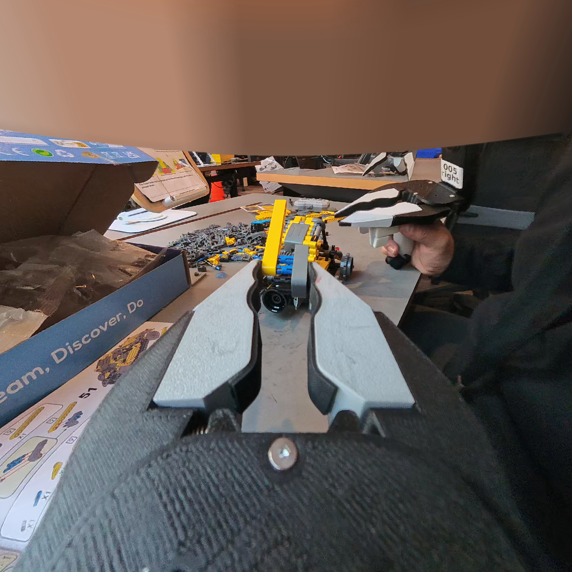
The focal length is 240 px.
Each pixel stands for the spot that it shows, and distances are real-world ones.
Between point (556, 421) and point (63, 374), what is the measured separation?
1.147ft

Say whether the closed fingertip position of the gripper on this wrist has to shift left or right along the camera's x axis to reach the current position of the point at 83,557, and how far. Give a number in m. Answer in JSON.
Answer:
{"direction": "left", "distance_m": 0.032}

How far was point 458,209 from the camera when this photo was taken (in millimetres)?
316

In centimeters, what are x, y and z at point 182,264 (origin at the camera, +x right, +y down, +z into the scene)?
(-14.1, -2.8, 32.5)

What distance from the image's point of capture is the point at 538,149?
34.13 inches

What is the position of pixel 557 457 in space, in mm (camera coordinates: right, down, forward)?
(151, 95, 133)

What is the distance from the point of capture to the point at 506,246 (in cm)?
33.8

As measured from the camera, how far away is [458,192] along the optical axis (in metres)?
0.317

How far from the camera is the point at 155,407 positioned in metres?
0.062

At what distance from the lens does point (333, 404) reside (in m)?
0.071

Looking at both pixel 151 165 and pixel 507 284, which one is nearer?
pixel 151 165

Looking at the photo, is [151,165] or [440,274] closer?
[151,165]

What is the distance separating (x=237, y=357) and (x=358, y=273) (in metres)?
0.338

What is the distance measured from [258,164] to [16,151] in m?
2.644

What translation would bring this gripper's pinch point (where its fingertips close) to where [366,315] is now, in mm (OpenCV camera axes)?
(31, 26, -61)

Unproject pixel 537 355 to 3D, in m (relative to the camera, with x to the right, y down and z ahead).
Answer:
(0.169, 0.047, 0.161)

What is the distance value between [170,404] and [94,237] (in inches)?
14.19

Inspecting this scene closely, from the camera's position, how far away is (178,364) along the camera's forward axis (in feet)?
0.240

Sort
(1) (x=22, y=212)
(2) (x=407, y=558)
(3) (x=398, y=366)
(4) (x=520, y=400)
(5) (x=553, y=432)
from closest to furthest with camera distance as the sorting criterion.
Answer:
(2) (x=407, y=558), (3) (x=398, y=366), (5) (x=553, y=432), (4) (x=520, y=400), (1) (x=22, y=212)

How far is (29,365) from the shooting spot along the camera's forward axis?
177 millimetres

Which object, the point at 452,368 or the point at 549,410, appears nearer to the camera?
the point at 549,410

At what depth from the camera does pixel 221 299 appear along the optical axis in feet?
0.329

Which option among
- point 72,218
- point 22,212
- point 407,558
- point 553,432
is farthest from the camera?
point 72,218

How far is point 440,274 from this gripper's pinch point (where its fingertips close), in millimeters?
327

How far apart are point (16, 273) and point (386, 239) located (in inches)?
16.39

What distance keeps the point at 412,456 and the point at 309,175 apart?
101.9 cm

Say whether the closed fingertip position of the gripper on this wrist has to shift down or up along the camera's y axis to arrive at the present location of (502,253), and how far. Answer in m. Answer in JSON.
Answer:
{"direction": "up", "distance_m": 0.030}
